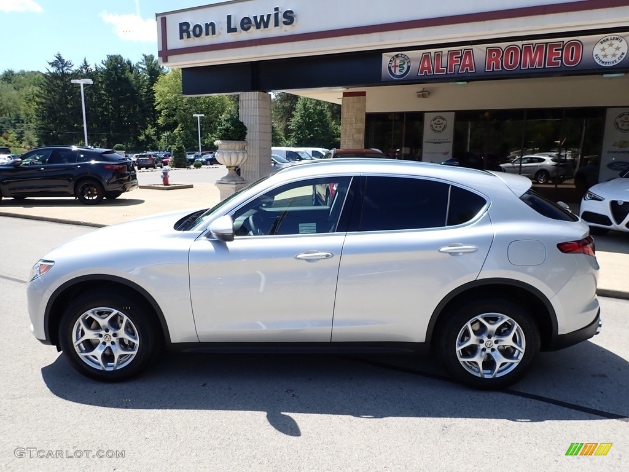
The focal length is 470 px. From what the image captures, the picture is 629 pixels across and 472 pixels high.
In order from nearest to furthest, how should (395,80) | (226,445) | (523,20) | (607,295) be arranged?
(226,445) → (607,295) → (523,20) → (395,80)

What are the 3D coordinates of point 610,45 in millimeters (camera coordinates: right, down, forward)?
(5610, -3606, 8820)

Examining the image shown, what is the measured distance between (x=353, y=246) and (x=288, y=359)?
130 cm

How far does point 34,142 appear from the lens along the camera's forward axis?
249 feet

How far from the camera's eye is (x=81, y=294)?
362 centimetres

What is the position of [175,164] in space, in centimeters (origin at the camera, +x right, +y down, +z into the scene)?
(-1201, -617, 4012)

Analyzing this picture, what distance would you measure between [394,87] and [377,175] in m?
13.4

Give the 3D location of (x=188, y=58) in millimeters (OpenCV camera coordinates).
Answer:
(-3520, -4966, 13031)

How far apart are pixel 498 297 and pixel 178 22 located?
40.9ft

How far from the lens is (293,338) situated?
3490mm

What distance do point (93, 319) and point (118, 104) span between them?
267ft

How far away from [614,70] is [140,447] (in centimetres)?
1017

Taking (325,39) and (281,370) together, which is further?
(325,39)

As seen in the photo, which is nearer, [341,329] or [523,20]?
[341,329]

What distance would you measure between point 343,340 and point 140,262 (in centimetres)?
161

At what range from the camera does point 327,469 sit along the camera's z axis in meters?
2.66

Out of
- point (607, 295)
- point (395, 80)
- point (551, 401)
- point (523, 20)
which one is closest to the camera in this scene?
point (551, 401)

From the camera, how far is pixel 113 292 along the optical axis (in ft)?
11.5

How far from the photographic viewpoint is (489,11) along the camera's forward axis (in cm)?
920

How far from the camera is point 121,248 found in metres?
3.51

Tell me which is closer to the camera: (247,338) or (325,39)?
(247,338)

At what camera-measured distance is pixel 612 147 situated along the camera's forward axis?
45.7ft

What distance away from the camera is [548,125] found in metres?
14.6
